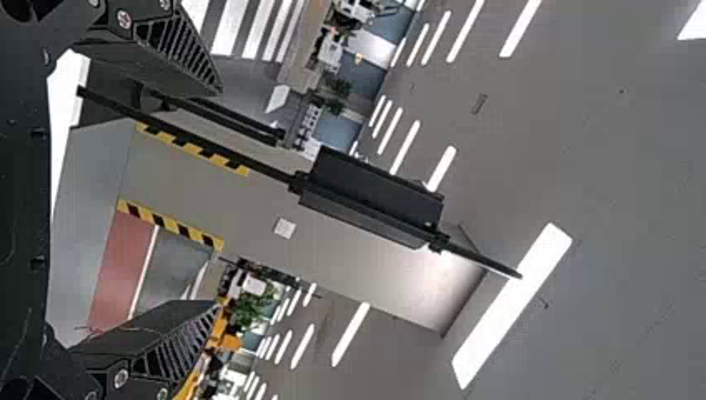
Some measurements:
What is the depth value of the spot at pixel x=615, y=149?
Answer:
2.0 m
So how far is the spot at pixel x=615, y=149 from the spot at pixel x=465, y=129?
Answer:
2.4 m
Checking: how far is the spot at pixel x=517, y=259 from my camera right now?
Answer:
2.5 m
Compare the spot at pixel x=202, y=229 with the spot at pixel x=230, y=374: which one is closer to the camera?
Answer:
the spot at pixel x=202, y=229
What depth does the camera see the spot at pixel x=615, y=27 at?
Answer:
2.5 m
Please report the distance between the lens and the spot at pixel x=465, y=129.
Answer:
4.4 m
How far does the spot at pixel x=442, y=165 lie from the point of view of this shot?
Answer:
4.5 m
